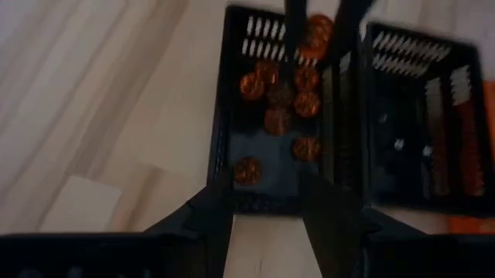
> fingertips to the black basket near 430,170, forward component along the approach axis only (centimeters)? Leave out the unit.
12.4
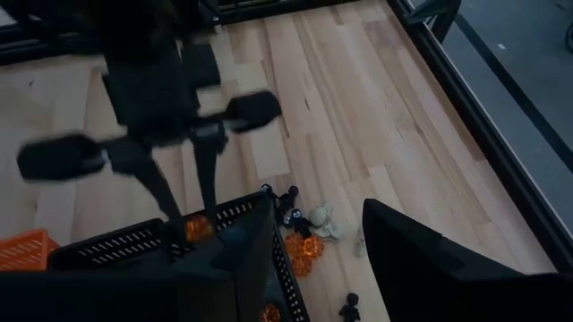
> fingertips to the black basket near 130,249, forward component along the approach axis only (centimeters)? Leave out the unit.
16.4
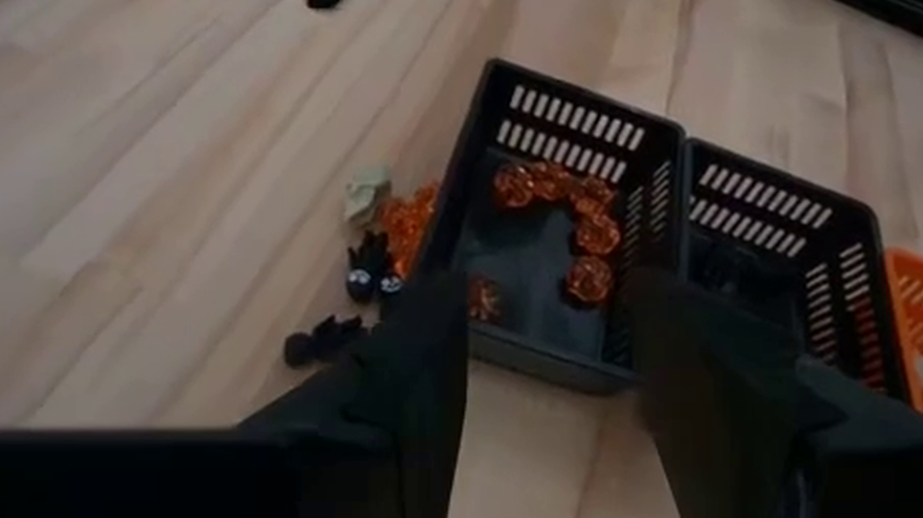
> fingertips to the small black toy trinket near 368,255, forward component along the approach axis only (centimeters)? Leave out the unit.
18.8
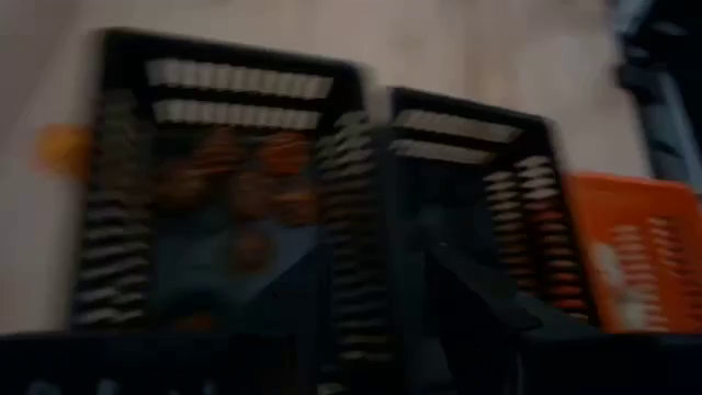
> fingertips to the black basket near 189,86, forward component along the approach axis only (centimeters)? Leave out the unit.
8.0
